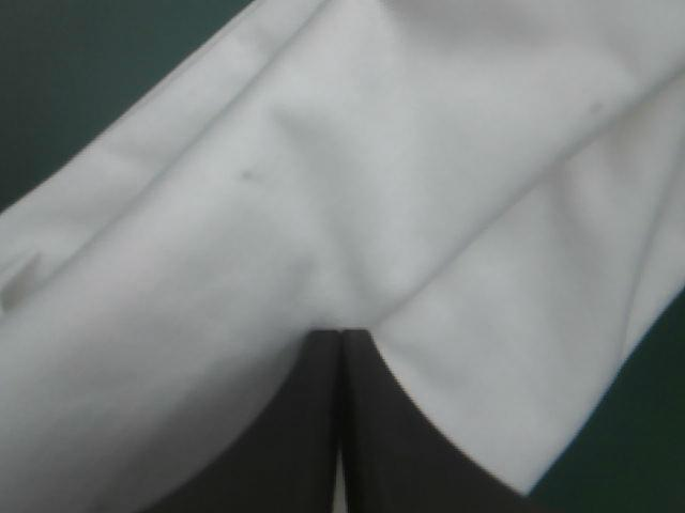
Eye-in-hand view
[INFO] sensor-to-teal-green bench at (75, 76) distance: 113 mm
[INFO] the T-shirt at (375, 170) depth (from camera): 124 mm
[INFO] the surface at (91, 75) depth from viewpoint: 114 mm
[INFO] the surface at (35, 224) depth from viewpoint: 111 mm
